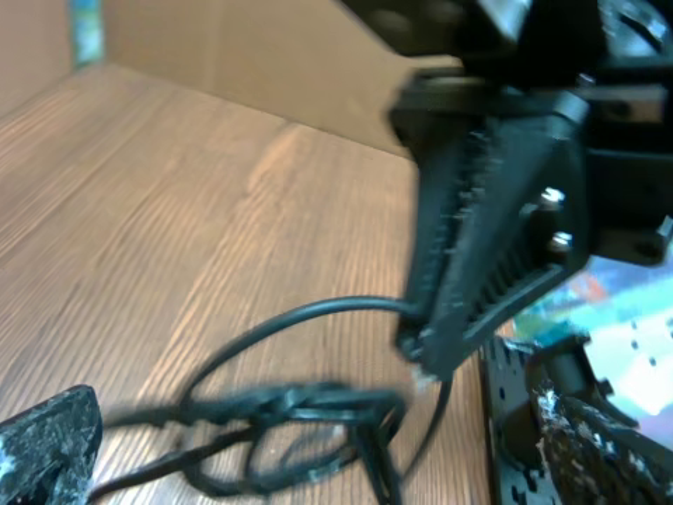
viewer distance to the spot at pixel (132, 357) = 0.464 metres
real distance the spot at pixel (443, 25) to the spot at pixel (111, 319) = 0.468 metres
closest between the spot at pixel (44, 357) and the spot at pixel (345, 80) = the spot at pixel (44, 357)
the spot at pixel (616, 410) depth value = 0.354 metres
